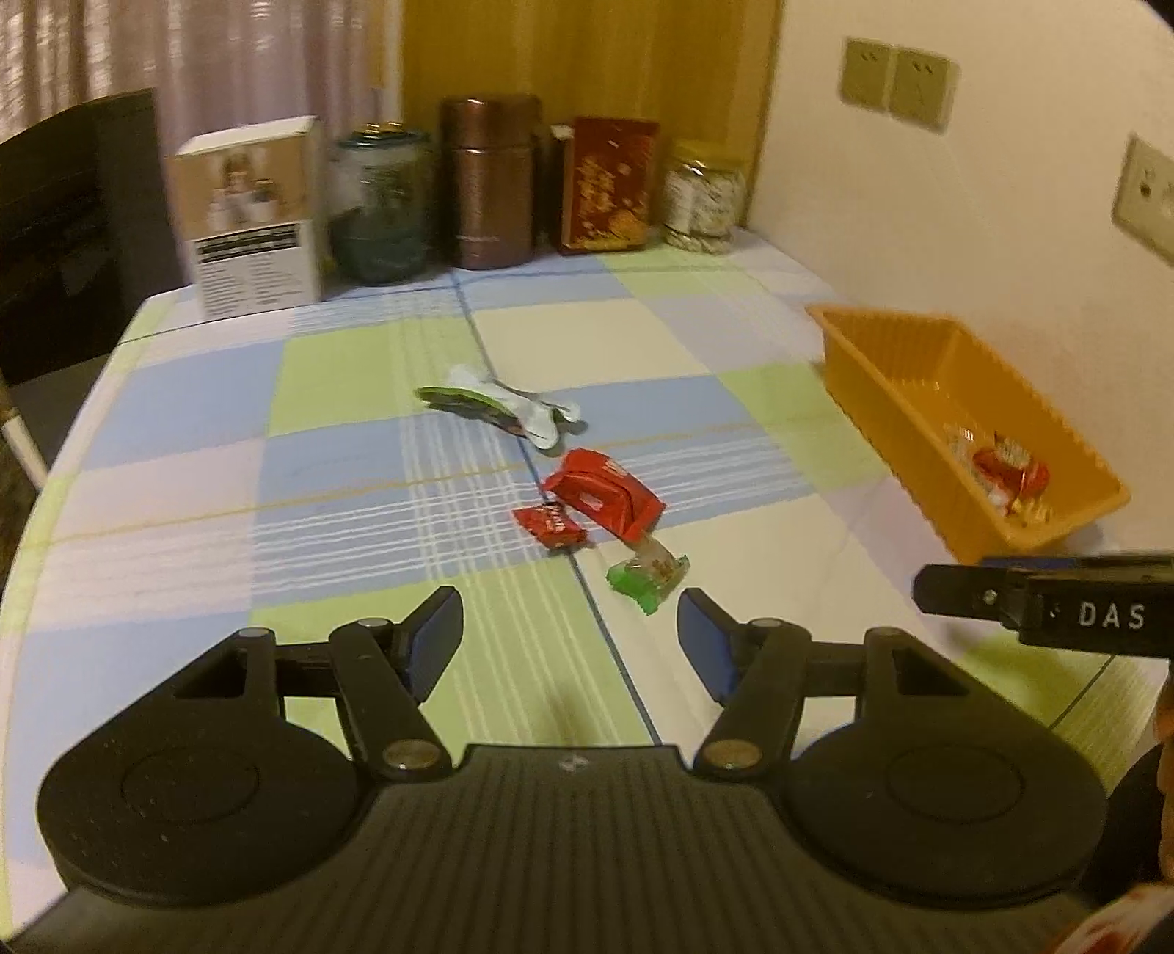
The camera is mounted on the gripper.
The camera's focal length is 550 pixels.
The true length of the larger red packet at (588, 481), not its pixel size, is sixty-three millimetres.
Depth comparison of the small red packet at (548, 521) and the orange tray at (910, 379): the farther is the orange tray.
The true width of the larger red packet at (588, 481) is thirty-four millimetres.
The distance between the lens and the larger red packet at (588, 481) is three hundred two millimetres.
